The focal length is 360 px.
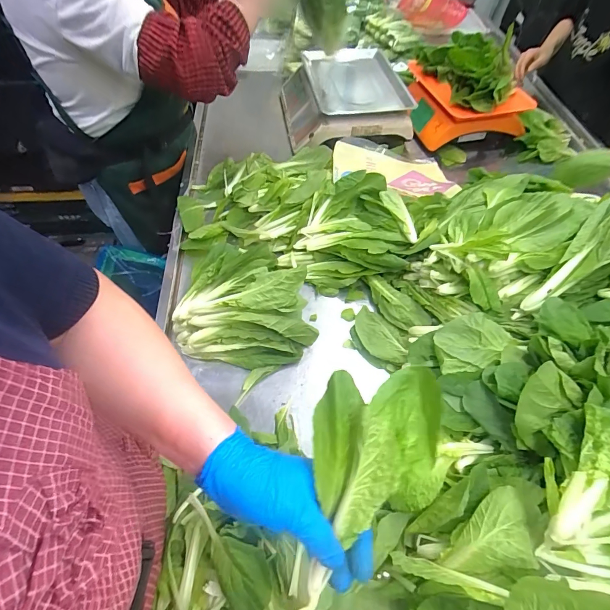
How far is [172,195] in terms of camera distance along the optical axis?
87.4 centimetres

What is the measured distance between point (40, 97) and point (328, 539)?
1.30 m

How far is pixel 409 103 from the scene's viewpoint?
886 millimetres

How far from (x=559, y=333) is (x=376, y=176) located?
418mm

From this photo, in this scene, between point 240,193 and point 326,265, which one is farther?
point 240,193

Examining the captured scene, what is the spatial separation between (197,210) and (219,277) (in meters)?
0.23

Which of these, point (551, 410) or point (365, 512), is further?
point (551, 410)

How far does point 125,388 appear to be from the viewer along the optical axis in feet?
1.03

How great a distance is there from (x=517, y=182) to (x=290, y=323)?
0.48 metres

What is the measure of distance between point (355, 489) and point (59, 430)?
0.21 meters

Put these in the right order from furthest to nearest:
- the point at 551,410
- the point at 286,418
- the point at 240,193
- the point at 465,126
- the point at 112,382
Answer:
the point at 465,126
the point at 240,193
the point at 286,418
the point at 551,410
the point at 112,382

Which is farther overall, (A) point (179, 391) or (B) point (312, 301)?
(B) point (312, 301)

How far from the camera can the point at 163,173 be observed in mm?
856

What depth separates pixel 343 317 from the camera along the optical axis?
0.67 m

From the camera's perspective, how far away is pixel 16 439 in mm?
189

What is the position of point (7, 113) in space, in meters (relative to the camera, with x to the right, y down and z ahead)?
(-0.842, -0.541, 1.030)

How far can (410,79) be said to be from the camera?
103.6 centimetres

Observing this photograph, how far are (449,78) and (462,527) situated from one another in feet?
3.22

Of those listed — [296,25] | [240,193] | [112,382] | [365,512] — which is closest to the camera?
[365,512]

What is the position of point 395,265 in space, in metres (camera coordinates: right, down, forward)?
(0.163, -0.070, 0.654)

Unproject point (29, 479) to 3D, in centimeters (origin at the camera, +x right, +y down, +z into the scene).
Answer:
(-14.4, 9.1, 19.1)

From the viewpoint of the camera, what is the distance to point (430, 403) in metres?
0.31

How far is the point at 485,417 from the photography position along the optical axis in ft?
1.54
